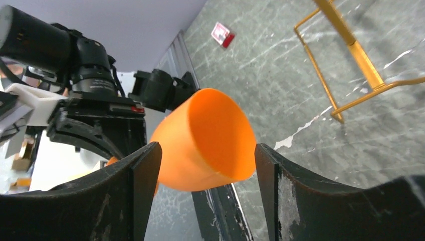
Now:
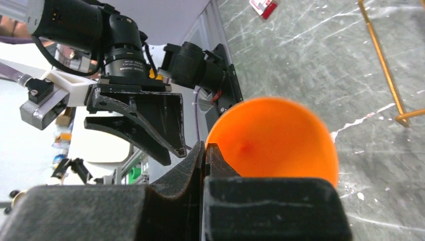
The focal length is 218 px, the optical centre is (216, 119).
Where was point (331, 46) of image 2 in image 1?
[280, 65]
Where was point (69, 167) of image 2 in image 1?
hidden
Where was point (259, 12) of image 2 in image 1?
[220, 42]
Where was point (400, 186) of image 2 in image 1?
[345, 173]
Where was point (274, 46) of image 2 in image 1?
[235, 69]
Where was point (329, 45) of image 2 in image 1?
[278, 65]
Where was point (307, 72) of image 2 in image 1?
[263, 88]
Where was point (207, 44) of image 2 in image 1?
[176, 73]
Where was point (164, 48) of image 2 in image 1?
[134, 75]
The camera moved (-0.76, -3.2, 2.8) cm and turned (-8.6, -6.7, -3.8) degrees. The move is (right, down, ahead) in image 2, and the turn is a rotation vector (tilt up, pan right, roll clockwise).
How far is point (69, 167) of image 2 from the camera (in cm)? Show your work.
In image 1: hidden, so can't triangulate
Depth by eye ≈ 97.5 cm
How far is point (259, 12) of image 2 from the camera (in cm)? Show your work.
In image 1: (220, 42)
Lens distortion: small
Without the rotation = (220, 42) rotated by (8.6, 6.7, 3.8) degrees = (254, 3)
Shift in y = 3 - 12 = -9 px, too small to triangulate
Depth by eye ≈ 44.5 cm
